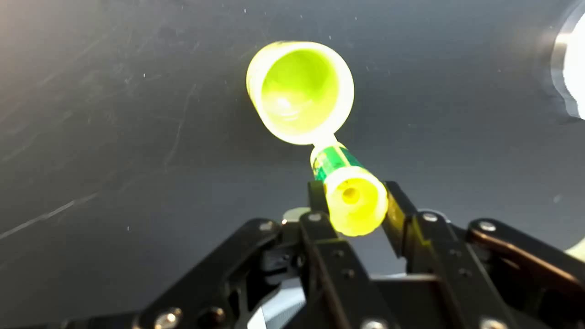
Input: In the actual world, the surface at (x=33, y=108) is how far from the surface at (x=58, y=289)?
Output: 224 millimetres
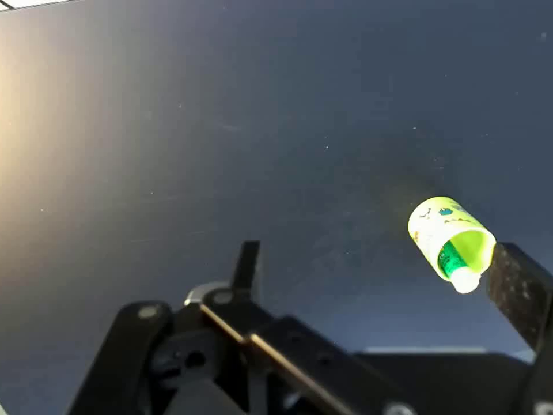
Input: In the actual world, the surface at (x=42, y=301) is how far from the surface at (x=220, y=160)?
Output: 335 millimetres
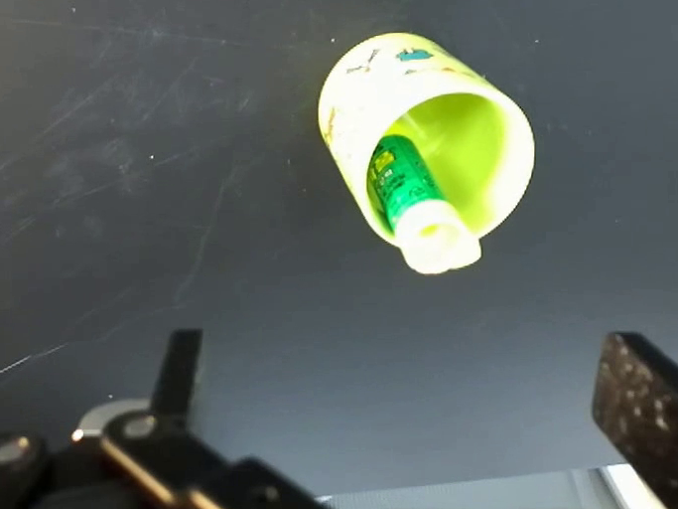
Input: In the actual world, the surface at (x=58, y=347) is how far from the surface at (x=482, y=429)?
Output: 342 millimetres
